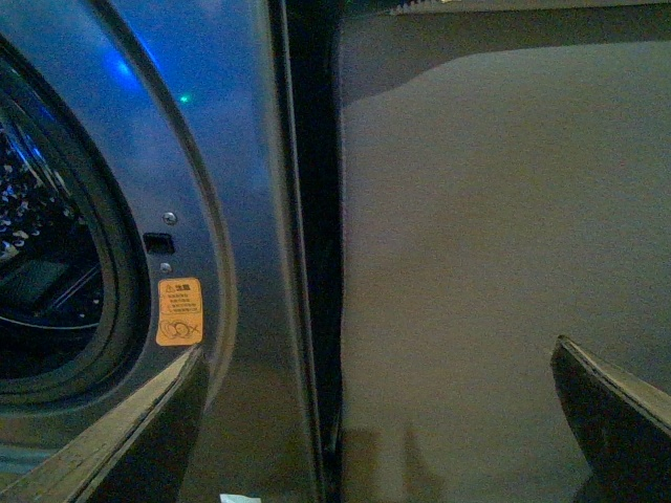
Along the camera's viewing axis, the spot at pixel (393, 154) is 9.8 inches out.
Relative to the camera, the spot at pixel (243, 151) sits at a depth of 9.1 inches.
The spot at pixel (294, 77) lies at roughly 8.9 inches from the camera.
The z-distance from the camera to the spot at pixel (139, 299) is 12.1 inches.
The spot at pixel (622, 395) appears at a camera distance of 3.0 inches.
